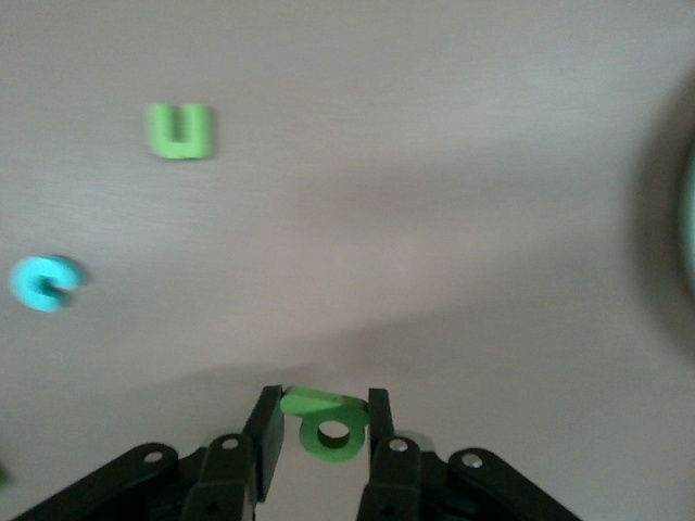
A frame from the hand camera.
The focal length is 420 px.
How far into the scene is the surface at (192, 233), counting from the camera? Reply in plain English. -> Approximately 19.5 cm.
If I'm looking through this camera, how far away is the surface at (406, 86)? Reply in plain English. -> Approximately 19.1 cm.
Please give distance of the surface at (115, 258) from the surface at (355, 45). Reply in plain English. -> About 14.7 cm.
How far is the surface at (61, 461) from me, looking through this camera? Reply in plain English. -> About 20.8 cm.
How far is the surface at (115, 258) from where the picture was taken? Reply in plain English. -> Approximately 19.4 cm.
